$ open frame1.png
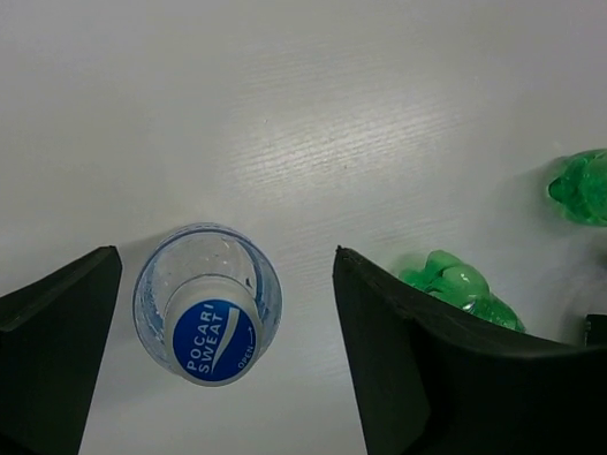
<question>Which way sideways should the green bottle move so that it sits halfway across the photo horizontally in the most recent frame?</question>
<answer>left</answer>
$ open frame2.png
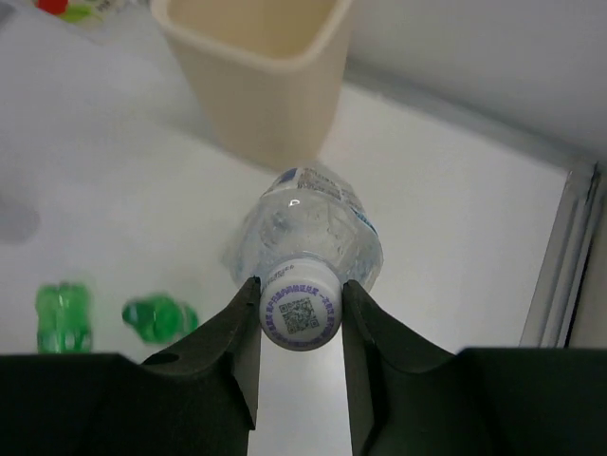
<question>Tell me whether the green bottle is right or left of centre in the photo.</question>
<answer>left</answer>
